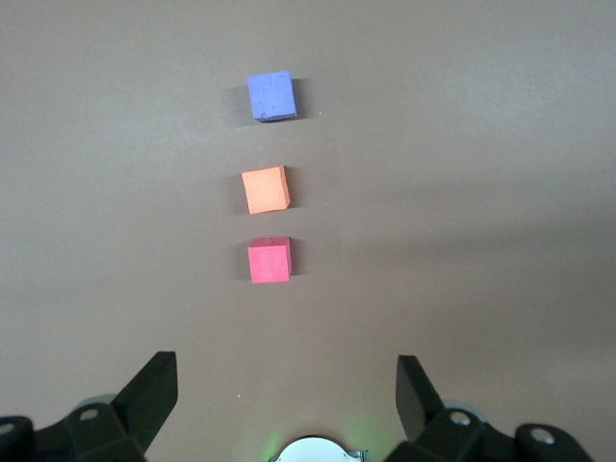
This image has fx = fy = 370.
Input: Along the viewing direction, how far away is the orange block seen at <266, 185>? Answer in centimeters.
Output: 56.0 centimeters
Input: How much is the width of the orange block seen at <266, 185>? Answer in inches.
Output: 2.4 inches
